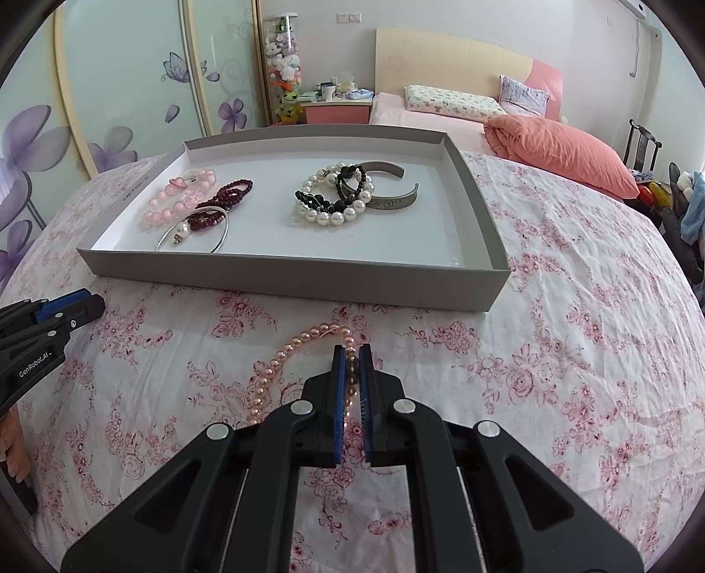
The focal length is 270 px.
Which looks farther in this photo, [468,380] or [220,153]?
[220,153]

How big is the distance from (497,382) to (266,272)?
0.131 m

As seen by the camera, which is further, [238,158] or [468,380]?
[238,158]

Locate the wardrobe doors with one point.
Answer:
(110, 88)

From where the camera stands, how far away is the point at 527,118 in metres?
0.846

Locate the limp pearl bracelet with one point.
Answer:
(282, 359)

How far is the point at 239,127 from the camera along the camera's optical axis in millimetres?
1537

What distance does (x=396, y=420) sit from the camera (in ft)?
0.232

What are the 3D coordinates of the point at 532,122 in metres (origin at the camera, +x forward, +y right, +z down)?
(0.806, 0.767, -0.696)

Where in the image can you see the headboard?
(440, 57)

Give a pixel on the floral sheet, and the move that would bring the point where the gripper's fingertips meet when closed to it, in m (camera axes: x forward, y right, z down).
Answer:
(573, 352), offset (-0.006, 0.135, 0.005)

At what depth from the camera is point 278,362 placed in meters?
0.129

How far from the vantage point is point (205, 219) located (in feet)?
0.637

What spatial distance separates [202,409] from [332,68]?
2.249 m

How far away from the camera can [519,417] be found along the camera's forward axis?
10.5cm

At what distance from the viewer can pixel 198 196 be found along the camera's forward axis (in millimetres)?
220

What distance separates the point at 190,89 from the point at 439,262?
1.603 m

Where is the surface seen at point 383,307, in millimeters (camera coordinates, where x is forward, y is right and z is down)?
(149, 17, 12)

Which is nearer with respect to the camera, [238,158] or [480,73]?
[238,158]

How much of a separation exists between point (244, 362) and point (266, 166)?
215 millimetres

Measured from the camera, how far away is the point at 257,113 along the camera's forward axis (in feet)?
5.659
